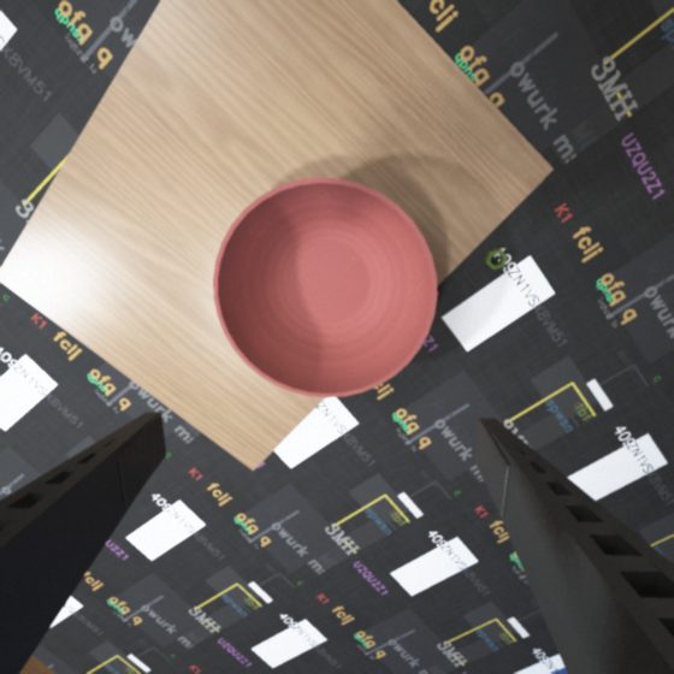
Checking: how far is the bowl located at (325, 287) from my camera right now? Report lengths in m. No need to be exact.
0.32 m
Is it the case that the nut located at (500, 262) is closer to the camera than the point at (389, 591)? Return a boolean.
true
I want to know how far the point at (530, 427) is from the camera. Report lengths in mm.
358 mm
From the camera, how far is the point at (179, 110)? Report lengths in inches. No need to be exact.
12 in
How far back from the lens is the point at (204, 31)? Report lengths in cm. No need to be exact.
28 cm
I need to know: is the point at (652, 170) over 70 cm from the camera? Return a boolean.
false
